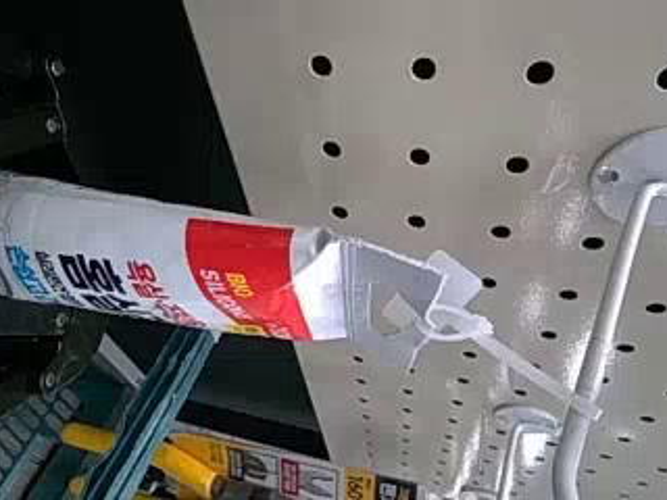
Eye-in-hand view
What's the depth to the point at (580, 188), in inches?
5.4 in

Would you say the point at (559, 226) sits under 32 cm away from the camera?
Yes

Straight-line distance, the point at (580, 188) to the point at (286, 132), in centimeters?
9.4 cm

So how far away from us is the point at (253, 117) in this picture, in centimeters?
15.0 cm

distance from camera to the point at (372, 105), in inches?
5.3 in

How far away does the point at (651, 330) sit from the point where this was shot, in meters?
0.175 m

